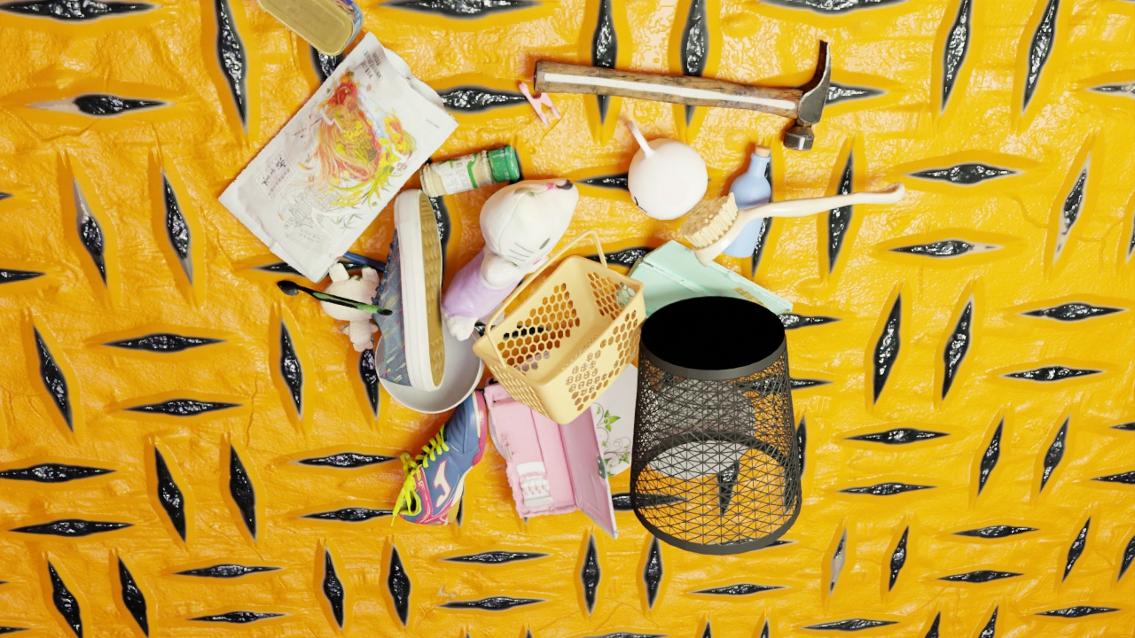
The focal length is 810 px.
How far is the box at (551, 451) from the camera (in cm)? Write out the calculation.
Edges: (489, 384), (616, 536)
True span ≈ 26.2 cm
Span in the image = √((616 − 489)² + (536 − 384)²) = 198 px
Depth = focal length × true span / span in the image = 810 × 26.2 / 198 = 107.2 cm
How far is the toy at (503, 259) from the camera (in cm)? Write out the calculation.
Edges: (561, 178), (452, 334)
True span ≈ 22.2 cm
Span in the image = √((561 − 452)² + (334 − 178)²) = 190 px
Depth = focal length × true span / span in the image = 810 × 22.2 / 190 = 94.6 cm
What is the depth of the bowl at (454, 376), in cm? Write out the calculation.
Edges: (376, 367), (484, 367)
True span ≈ 13.5 cm
Span in the image = 484 − 376 = 108 px
Depth = focal length × true span / span in the image = 810 × 13.5 / 108 = 101.2 cm
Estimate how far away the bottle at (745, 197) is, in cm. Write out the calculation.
Edges: (756, 145), (744, 257)
True span ≈ 13.4 cm
Span in the image = √((756 − 744)² + (257 − 145)²) = 113 px
Depth = focal length × true span / span in the image = 810 × 13.4 / 113 = 96.1 cm
